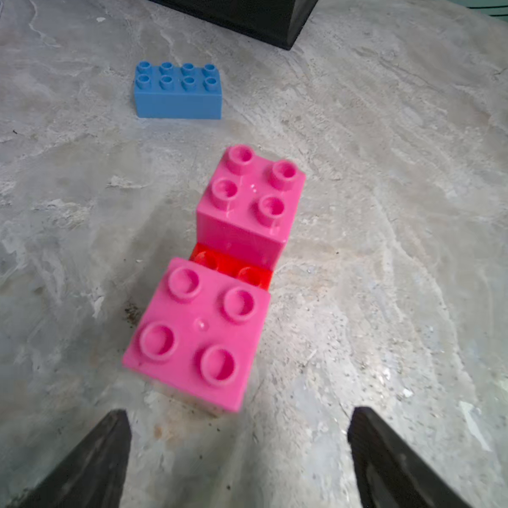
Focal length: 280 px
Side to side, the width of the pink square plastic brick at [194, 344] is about 3 centimeters.
